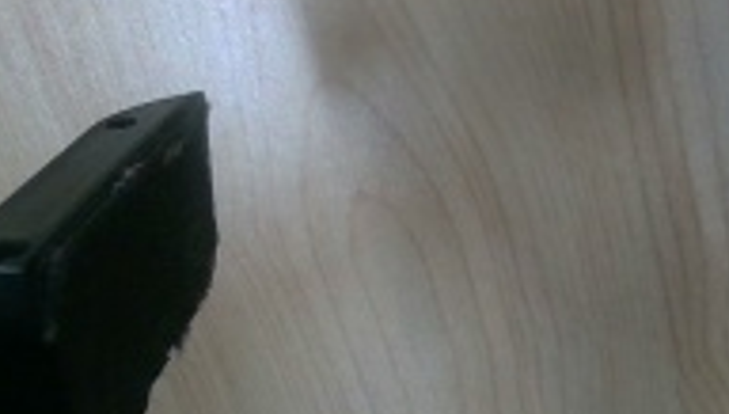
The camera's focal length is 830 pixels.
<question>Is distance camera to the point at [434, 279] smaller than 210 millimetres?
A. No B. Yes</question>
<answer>B. Yes</answer>
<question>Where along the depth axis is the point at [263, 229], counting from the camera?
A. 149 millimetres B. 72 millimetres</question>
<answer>A. 149 millimetres</answer>
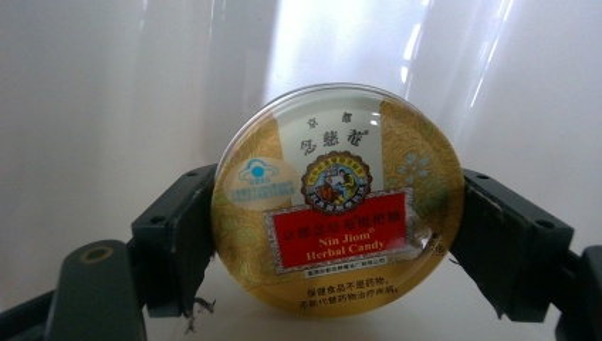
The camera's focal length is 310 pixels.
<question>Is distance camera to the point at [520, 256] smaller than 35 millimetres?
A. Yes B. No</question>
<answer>B. No</answer>
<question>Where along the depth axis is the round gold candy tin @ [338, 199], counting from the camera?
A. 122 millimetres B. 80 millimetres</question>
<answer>B. 80 millimetres</answer>
